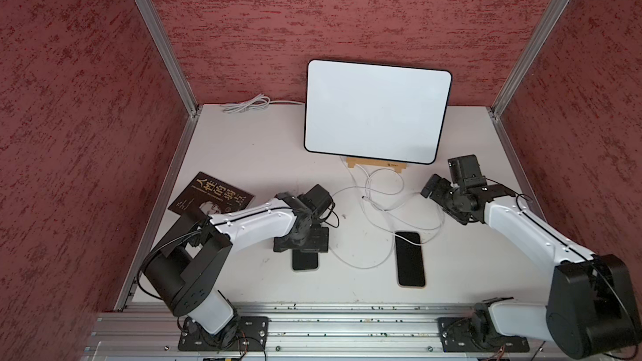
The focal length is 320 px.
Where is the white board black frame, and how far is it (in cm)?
(394, 113), 96.7 cm
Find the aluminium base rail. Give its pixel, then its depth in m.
(319, 329), 0.770 m
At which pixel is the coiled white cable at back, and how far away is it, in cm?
(230, 107), 119.5 cm
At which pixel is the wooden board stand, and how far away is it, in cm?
(398, 166), 101.1 cm
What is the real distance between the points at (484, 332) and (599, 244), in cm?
39.6
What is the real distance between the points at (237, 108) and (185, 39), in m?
0.29
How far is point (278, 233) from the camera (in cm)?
60.0
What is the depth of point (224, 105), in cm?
120.9
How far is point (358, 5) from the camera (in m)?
0.95
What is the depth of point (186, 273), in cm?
44.8
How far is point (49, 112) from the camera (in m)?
0.64
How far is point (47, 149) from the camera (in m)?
0.63
